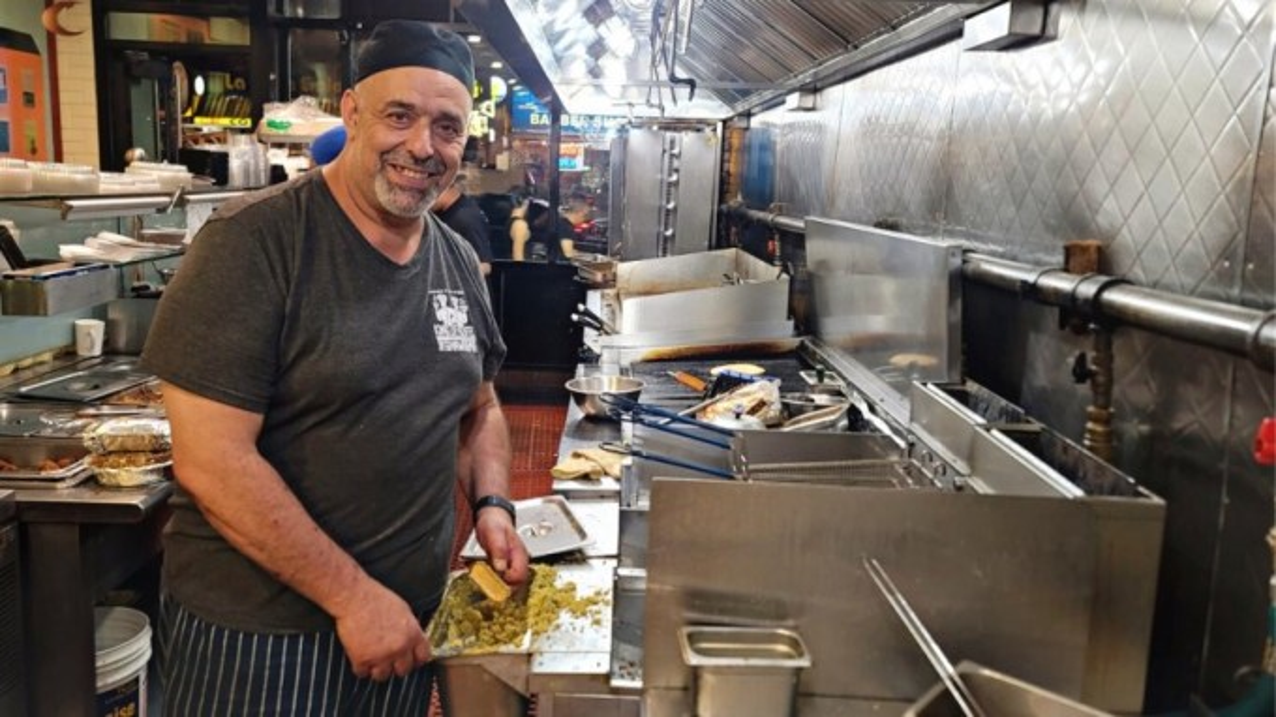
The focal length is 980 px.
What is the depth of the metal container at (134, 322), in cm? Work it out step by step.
Edges: (131, 297), (131, 355)
Actual size ~ 25.0 cm
Size in the image = 355 - 297 = 58 px
Depth = focal length * actual size / size in the image = 980 * 25.0 / 58 = 422.4 cm
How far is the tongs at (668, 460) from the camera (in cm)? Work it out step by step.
Edges: (601, 444), (736, 477)
Actual size ~ 36.4 cm
Size in the image = sqrt((736 - 601)**2 + (477 - 444)**2) = 139 px
Depth = focal length * actual size / size in the image = 980 * 36.4 / 139 = 256.6 cm
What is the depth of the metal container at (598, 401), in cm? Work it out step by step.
Edges: (564, 386), (643, 386)
Actual size ~ 27.3 cm
Size in the image = 643 - 564 = 79 px
Depth = focal length * actual size / size in the image = 980 * 27.3 / 79 = 338.7 cm
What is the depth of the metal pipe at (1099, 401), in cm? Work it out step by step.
Edges: (1100, 325), (1098, 456)
Actual size ~ 23.5 cm
Size in the image = sqrt((1100 - 1098)**2 + (456 - 325)**2) = 131 px
Depth = focal length * actual size / size in the image = 980 * 23.5 / 131 = 175.8 cm
